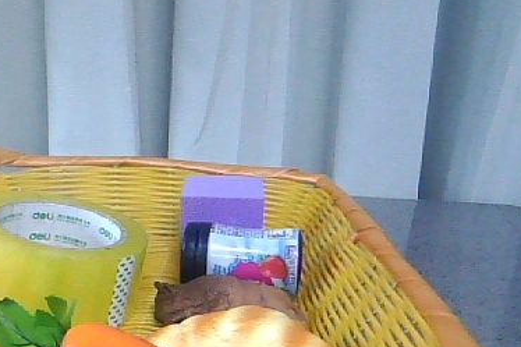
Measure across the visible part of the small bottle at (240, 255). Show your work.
True span ≈ 7.8 cm
Opposite edges: (181, 249), (300, 262)
Span in pixels = √((300 − 181)² + (262 − 249)²) = 120 px
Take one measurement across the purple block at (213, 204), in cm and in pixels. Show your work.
True span ≈ 5.7 cm
Opposite edges: (181, 204), (263, 204)
Span in pixels = 263 − 181 = 82 px
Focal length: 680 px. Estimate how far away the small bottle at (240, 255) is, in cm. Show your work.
Depth = focal length × true span ÷ span in pixels = 680 × 7.8 ÷ 120 = 44.2 cm
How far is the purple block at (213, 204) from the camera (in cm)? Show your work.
Depth = focal length × true span ÷ span in pixels = 680 × 5.7 ÷ 82 = 47.3 cm
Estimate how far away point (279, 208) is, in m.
0.563
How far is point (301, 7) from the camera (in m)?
0.653
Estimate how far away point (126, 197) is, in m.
0.556
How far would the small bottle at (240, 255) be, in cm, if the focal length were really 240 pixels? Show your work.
Depth = focal length × true span ÷ span in pixels = 240 × 7.8 ÷ 120 = 15.6 cm
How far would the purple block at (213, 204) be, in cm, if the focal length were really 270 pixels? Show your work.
Depth = focal length × true span ÷ span in pixels = 270 × 5.7 ÷ 82 = 18.8 cm
